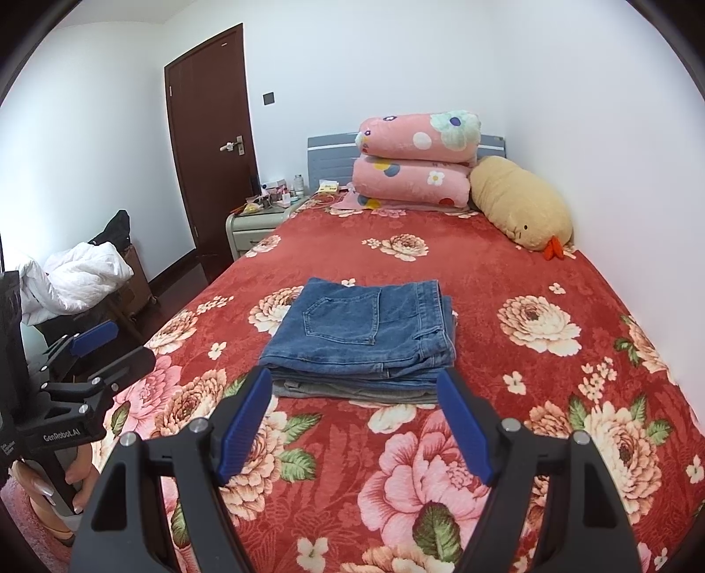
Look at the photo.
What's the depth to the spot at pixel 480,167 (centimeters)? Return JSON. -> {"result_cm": 104}
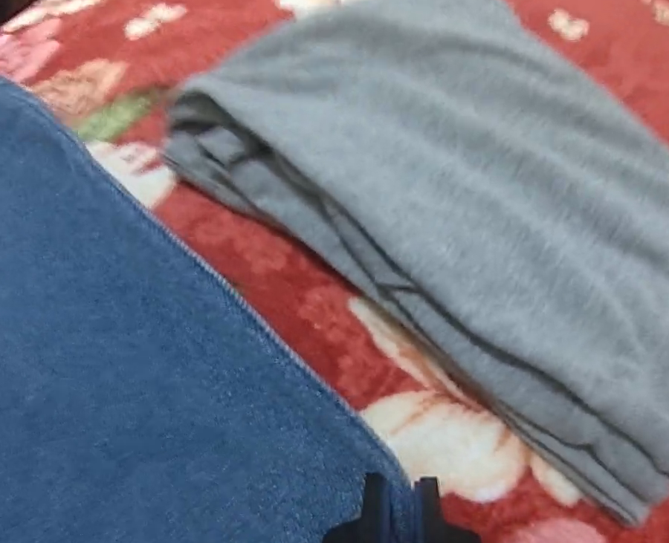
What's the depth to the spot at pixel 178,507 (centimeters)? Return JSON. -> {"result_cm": 13}
